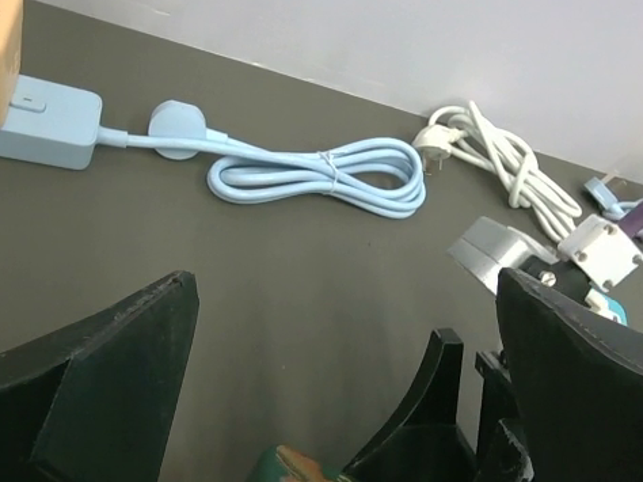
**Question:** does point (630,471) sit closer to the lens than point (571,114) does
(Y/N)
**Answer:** Y

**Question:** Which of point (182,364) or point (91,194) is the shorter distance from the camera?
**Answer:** point (182,364)

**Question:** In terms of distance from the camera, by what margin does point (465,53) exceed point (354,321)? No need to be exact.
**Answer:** 10 centimeters

